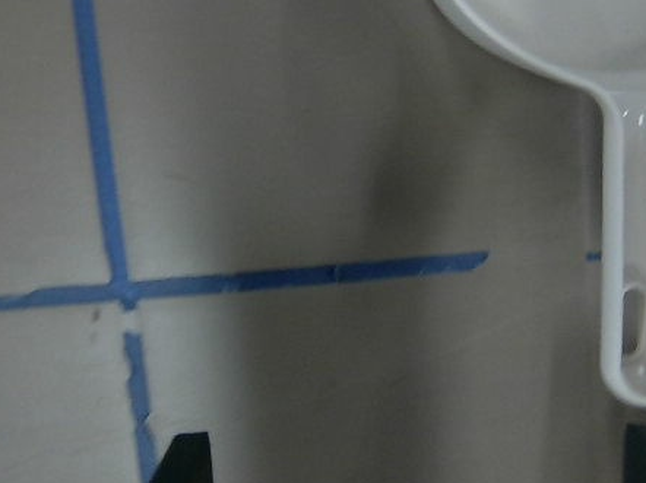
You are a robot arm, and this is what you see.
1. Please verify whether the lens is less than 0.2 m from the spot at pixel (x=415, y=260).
No.
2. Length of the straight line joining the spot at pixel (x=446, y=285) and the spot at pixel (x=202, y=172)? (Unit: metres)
0.136
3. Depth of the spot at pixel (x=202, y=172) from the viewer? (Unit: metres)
0.337
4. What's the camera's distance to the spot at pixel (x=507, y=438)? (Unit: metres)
0.376
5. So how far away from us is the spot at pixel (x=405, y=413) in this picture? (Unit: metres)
0.371
